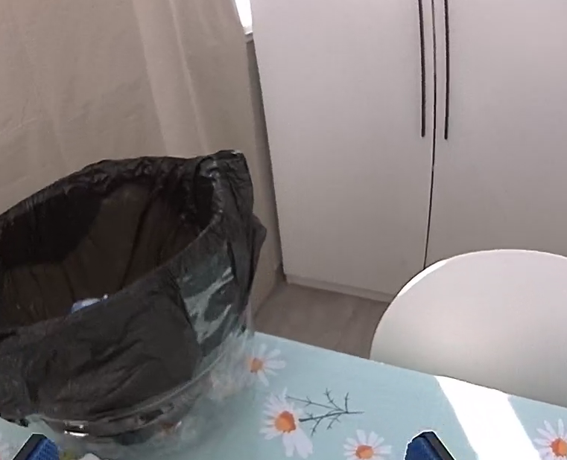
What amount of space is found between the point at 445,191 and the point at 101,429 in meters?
1.15

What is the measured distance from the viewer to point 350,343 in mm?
1411

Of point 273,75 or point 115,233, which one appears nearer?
point 115,233

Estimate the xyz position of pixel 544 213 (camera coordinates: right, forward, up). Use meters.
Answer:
(0.729, 1.138, 0.075)

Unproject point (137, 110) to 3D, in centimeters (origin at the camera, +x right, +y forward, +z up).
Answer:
(-27.7, 85.1, 24.3)

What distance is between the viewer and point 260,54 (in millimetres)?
1250

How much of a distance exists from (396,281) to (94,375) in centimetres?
132.6

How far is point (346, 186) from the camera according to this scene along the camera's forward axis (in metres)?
1.37

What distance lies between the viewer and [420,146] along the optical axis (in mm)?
1211

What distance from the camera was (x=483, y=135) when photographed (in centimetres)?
111.5

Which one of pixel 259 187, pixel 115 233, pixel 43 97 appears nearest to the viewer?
pixel 115 233

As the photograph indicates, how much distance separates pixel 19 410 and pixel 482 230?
125.8cm

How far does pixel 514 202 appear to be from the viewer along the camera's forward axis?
3.822 feet

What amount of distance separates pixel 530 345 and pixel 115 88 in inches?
30.42

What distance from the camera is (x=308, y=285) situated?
5.397 ft

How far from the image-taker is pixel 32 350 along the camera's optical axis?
0.756ft

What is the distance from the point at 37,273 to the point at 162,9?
2.225ft

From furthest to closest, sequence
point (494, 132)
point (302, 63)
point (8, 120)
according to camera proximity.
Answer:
1. point (302, 63)
2. point (494, 132)
3. point (8, 120)

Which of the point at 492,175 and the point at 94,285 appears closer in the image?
the point at 94,285

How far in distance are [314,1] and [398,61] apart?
265mm

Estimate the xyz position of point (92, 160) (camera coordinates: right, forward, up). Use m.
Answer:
(-0.333, 0.759, 0.133)

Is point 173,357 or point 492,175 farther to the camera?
point 492,175

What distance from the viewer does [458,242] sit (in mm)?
1306
